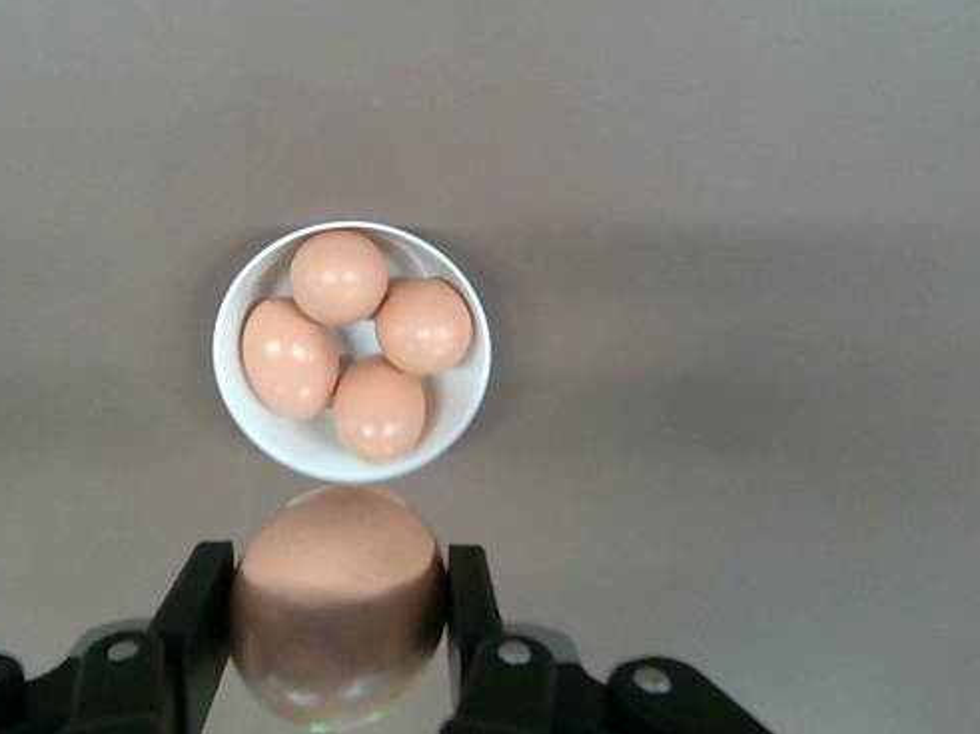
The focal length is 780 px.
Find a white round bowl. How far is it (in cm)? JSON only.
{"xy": [306, 447], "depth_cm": 35.0}
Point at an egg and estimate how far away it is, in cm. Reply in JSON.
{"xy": [290, 352], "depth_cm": 33.1}
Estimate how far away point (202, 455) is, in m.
0.392
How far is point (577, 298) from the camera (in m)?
0.371
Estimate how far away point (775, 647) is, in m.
0.433
